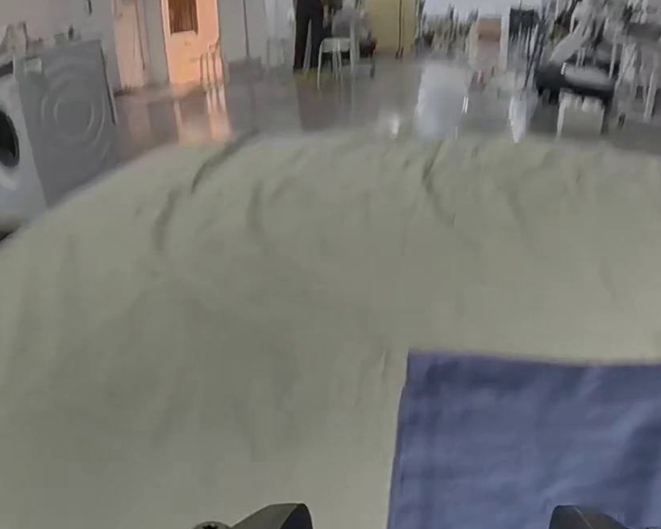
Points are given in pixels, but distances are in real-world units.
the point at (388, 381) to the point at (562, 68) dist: 3.98 m
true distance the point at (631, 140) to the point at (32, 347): 3.46 m
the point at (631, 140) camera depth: 2.70 m
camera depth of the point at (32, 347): 0.42 m
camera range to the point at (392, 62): 6.23 m
